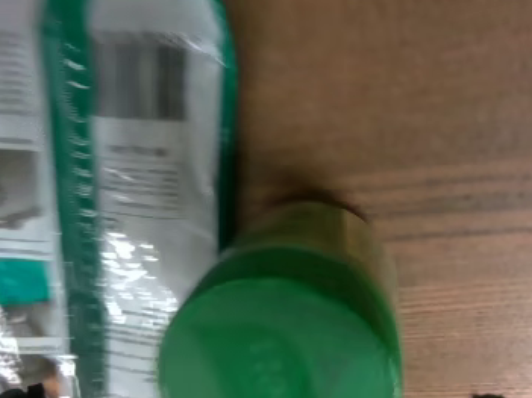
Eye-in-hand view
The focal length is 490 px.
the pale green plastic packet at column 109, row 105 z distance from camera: 18 cm
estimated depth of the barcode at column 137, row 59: 18 cm
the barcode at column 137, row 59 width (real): 3 cm
